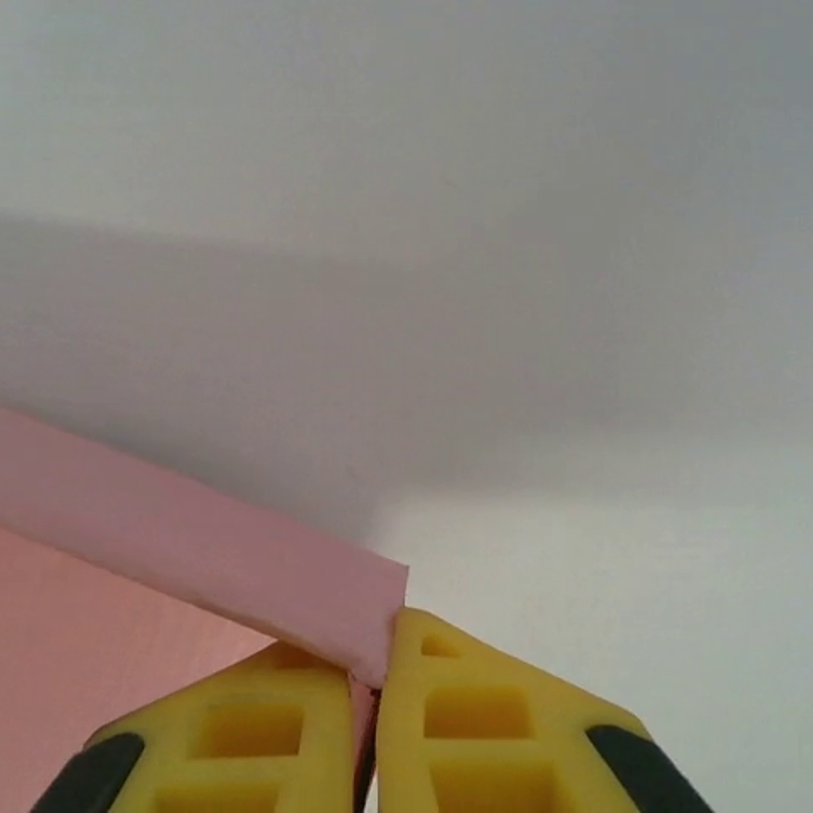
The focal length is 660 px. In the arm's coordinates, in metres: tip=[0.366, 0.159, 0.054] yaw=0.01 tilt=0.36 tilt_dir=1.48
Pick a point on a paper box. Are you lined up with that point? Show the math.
Paper box: pixel (61, 576)
Spot straight below the gripper: (351, 573)
Gap right in the picture ≈ -0.056 m
Gap up in the picture ≈ 0.001 m
Picture right, in the arm's axes = (cos(yaw), sin(yaw)) = (cos(0.01), sin(0.01)) = (1.000, 0.010)
Picture up, in the arm's axes = (-sin(yaw), cos(yaw)) = (-0.010, 1.000)
Move = gap right × picture right + gap up × picture up = -0.056 × (1.000, 0.010) + 0.001 × (-0.010, 1.000) = (-0.056, 0.000) m
Goal = tip + move = (0.366, 0.159) + (-0.056, 0.000) = (0.310, 0.159) m
Distance to move = √((-0.056)² + 0.000²) = 0.056 m
Lined up (within 0.02 m)? 0.056 ≥ 0.02, so no
